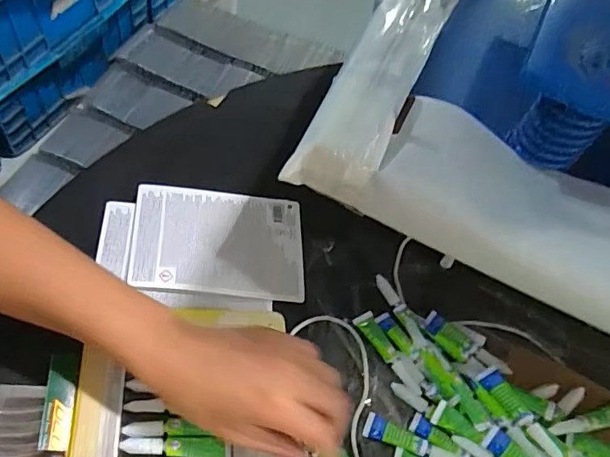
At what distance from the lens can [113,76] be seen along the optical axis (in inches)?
30.06

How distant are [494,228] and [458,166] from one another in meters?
0.049

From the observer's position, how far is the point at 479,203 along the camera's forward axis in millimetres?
364

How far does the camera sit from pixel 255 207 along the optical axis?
20.11 inches

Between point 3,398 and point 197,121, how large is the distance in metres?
0.362

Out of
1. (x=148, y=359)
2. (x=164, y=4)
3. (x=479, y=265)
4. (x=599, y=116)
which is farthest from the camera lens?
(x=164, y=4)

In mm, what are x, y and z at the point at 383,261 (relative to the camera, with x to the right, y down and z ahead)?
(73, 33, 503)

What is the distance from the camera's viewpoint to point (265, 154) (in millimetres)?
565

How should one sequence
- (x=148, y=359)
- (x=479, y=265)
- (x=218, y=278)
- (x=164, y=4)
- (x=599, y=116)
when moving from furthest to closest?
(x=164, y=4) → (x=218, y=278) → (x=479, y=265) → (x=599, y=116) → (x=148, y=359)

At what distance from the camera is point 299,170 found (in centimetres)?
37.8

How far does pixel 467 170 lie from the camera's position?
37.1 cm

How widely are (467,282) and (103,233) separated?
1.203 feet

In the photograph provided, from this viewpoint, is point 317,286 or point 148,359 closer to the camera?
point 148,359

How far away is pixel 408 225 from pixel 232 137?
0.901 ft

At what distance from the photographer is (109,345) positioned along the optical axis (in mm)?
298

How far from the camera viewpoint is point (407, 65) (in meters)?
0.410

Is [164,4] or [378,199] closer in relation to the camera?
[378,199]

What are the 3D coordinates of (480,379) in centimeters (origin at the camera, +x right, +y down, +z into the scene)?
(14.6, 13.1, 45.0)

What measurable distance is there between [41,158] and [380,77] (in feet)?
1.564

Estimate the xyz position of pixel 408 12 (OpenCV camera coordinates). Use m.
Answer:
(0.087, -0.191, 0.463)

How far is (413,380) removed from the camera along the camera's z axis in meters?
0.450

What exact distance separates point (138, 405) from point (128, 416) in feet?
0.037

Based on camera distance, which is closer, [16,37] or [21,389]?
[21,389]
